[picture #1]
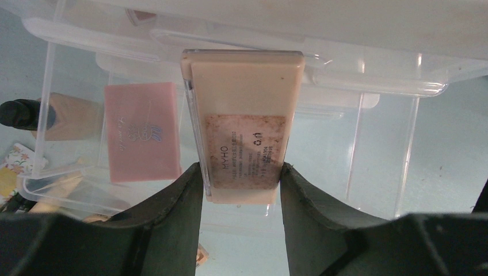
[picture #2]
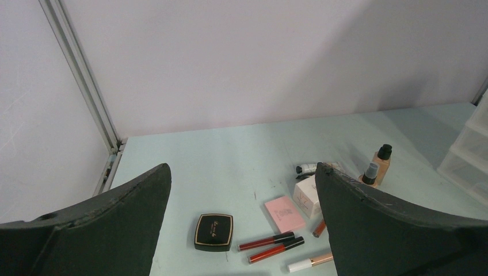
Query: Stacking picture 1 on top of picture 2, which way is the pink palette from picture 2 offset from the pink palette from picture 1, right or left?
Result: right
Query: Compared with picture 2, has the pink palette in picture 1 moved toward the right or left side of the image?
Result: left
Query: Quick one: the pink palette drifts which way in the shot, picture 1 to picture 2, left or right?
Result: right
